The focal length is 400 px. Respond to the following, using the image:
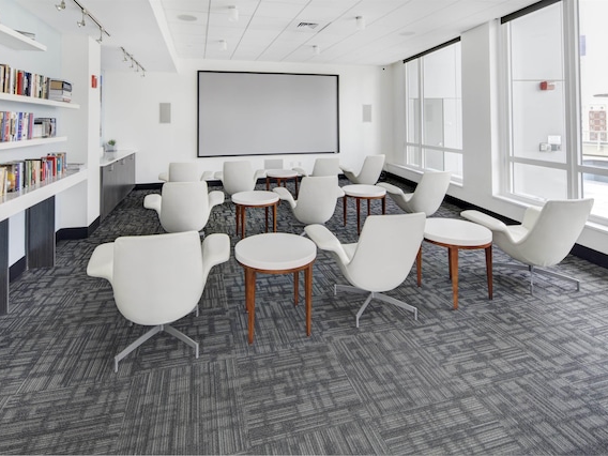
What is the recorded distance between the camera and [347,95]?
398 inches

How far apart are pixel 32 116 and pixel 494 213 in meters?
6.06

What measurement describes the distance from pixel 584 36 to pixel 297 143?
6276 millimetres

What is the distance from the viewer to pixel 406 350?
8.37ft

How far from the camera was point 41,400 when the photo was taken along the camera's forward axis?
2.02 meters

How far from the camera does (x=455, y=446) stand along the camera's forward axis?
175 cm

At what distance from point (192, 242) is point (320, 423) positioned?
1.14 meters

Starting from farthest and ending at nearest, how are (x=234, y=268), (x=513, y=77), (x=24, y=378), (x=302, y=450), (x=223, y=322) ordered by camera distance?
1. (x=513, y=77)
2. (x=234, y=268)
3. (x=223, y=322)
4. (x=24, y=378)
5. (x=302, y=450)

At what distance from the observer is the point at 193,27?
6237mm

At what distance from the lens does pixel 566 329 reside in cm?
281

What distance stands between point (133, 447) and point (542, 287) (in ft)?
11.1

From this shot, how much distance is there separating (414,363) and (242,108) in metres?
8.10

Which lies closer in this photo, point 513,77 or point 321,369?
point 321,369

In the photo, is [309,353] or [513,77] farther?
[513,77]

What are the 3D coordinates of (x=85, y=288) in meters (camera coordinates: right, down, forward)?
(-1.95, 0.54, 3.53)

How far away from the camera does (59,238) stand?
16.7 ft

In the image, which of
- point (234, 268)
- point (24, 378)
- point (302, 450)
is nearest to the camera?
point (302, 450)

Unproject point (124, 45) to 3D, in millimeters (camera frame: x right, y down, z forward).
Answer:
(-2742, -2787, 6071)

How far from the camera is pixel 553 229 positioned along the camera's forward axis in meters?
3.13

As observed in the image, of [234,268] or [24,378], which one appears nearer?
[24,378]

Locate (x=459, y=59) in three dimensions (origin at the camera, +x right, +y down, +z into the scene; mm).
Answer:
(2916, -3162, 7594)

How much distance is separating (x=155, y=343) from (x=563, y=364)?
2502mm

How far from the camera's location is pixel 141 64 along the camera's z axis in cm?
785
